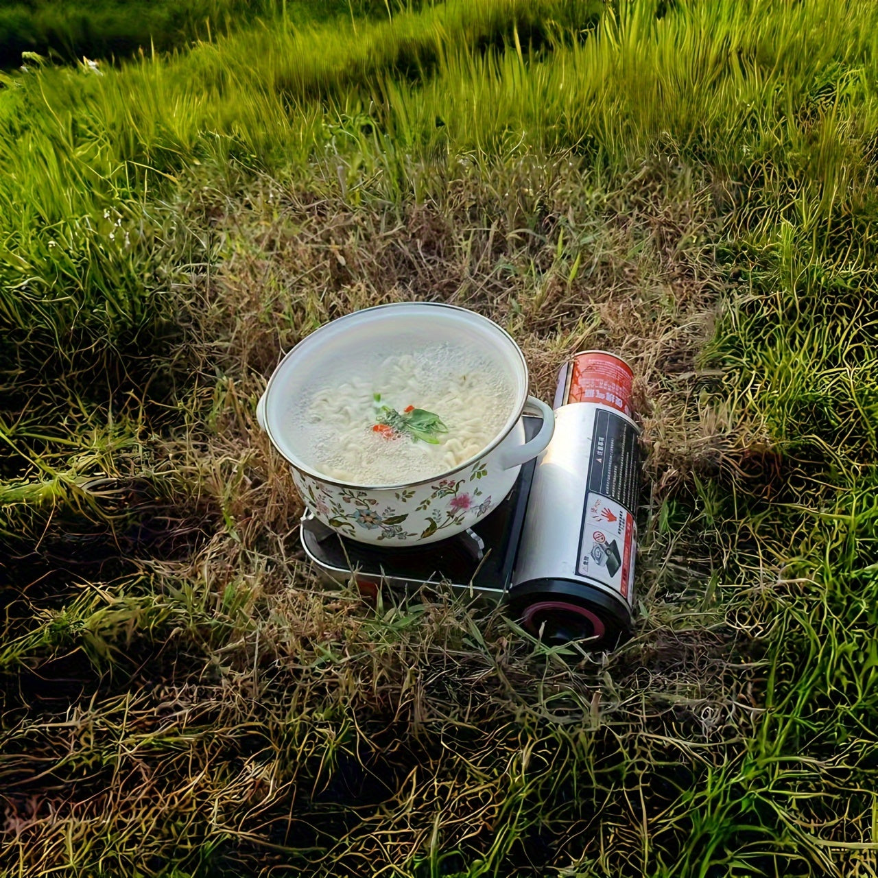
### If I'm looking through this camera, how far away is the white enamel pot with floral design @ (x=420, y=497)? [centimetres]
Roughly 94.4 cm.

### If I'm looking through this camera, how far away is the pot rim? [centimetres]
Roughly 94.2 cm.

### If I'm looking through this camera, how far away is the warning label on canister @ (x=611, y=505)? [centimetres]
Roughly 103.8 cm.

### Can you estimate how long the pot rim is? [centimetres]
Roughly 21.3 cm.

### will need to grip the white enamel pot with floral design @ (x=420, y=497), how wide is it
[centimetres]
Roughly 22.0 cm.

### Is the warning label on canister @ (x=611, y=505) more than 3 cm in width?
Yes.

